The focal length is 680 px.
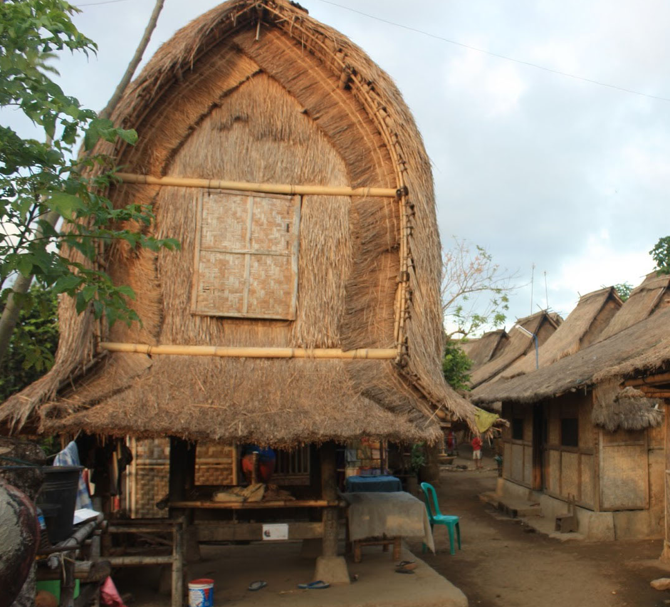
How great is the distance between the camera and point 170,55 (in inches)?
271

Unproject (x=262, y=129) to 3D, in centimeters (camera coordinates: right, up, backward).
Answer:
(-77, 183, -724)

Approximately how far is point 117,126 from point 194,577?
4.76 metres

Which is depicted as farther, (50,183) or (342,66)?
(342,66)

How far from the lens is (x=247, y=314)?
6824mm

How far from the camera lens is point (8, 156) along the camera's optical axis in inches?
145

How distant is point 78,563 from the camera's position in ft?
14.2

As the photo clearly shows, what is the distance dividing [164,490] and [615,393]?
7607 millimetres

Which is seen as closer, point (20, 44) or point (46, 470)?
point (20, 44)

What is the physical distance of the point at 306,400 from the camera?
625cm

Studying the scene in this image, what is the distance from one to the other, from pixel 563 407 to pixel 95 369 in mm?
8917

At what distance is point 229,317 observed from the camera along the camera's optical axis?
22.4 feet

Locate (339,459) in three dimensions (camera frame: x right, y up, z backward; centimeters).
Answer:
(8, -290, -1265)

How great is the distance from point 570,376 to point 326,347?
20.4 feet

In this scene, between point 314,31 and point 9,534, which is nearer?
point 9,534

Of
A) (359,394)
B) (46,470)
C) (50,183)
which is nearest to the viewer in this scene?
(50,183)

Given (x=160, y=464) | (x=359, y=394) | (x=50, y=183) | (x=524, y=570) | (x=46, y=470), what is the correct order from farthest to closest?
(x=160, y=464), (x=524, y=570), (x=359, y=394), (x=46, y=470), (x=50, y=183)

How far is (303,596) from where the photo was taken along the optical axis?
20.8 ft

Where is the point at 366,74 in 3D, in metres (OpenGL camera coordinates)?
(0.32, 2.35, -7.05)

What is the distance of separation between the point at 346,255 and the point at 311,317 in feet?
2.47

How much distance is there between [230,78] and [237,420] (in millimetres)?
3681

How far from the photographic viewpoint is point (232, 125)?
7234 millimetres

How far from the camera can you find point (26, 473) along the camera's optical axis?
3821 mm
